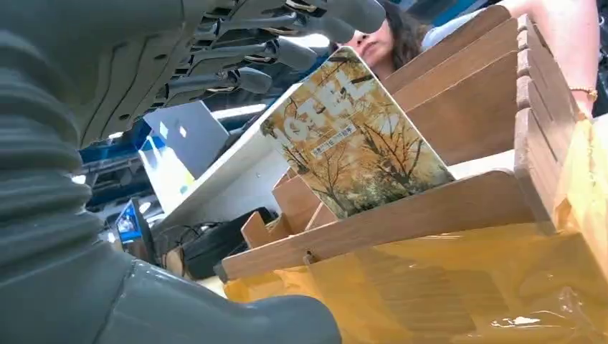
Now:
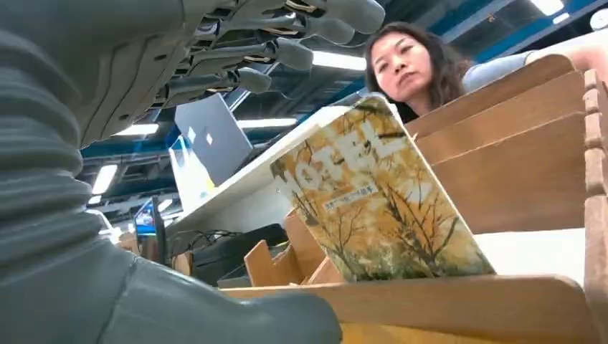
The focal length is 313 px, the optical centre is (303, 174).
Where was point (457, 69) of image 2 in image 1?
[416, 34]
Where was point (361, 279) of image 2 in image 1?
[351, 214]
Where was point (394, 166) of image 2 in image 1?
[367, 105]
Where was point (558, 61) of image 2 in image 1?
[499, 11]
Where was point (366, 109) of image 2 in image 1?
[338, 60]
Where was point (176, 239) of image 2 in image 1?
[163, 238]
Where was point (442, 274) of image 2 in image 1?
[416, 191]
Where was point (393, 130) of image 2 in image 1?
[362, 75]
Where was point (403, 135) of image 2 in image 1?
[371, 77]
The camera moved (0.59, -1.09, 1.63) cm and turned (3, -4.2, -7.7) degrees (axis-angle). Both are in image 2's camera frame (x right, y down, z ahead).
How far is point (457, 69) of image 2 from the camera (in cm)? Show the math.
In image 1: (416, 34)
Lens distortion: small
Without the rotation = (416, 34) rotated by (-3, 4.2, 7.7) degrees = (457, 67)
Shift in y = 67 - 69 = -2 px, too small to triangulate
Estimated depth ≈ 76.1 cm
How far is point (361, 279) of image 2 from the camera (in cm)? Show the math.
In image 1: (351, 214)
Lens distortion: small
Without the rotation = (351, 214) rotated by (-3, 4.2, 7.7) degrees = (368, 239)
Shift in y = 239 - 279 = -40 px
Pixels from centre = 239 - 174 = 65 px
Depth = (focal length × move down - pixels from centre × move ahead) / shift = (313 × (-1.09) - 65 × 1.63) / (-40) = (-341.17 - 105.95) / (-40) = -447.12 / (-40) = 11.2 cm
